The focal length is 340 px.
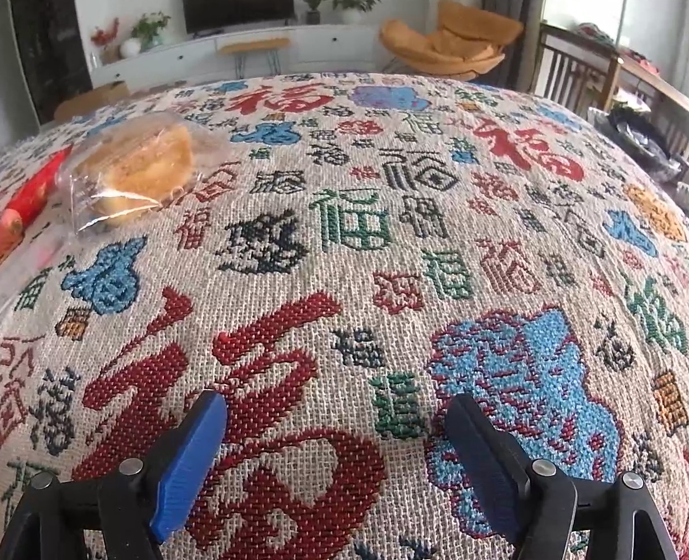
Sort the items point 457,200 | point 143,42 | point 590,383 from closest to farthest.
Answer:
point 590,383 → point 457,200 → point 143,42

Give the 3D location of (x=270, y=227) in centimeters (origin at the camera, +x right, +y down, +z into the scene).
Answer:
(-3.9, -2.8, 17.7)

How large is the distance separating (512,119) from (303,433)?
390mm

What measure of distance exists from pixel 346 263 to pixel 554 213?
15.4 cm

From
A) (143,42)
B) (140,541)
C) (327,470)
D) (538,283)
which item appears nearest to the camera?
(140,541)

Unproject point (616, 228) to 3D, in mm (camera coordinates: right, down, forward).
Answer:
(207, -44, 198)

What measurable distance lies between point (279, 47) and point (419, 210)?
2506 millimetres

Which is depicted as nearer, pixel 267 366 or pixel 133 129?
pixel 267 366

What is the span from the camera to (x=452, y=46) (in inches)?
61.74

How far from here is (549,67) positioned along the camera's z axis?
148.7 cm

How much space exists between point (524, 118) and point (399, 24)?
1.705 meters

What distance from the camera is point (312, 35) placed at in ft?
6.531

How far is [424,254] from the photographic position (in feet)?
0.549

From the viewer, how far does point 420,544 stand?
0.080m

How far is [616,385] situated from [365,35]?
263.8 centimetres

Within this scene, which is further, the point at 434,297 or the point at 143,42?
the point at 143,42

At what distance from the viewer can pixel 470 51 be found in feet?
4.488

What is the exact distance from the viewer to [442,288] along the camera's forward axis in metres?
0.152

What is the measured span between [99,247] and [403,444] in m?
0.197

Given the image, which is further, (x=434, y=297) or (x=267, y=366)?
(x=434, y=297)

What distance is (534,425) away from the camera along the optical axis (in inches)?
4.17

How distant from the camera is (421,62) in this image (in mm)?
1393

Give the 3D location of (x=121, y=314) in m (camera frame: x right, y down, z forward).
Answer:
(-0.105, 0.014, 0.137)
